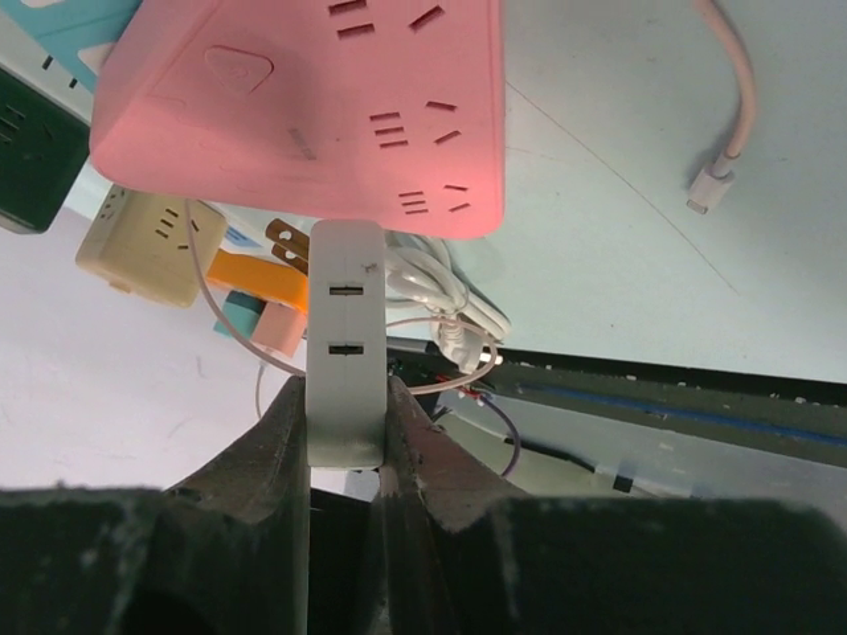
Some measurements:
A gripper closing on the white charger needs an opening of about 1.7cm.
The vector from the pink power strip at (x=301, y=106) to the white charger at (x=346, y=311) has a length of 4.8cm.
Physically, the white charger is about 5.4cm in length.
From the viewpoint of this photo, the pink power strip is 12.8cm away.
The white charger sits 12.3cm from the camera.
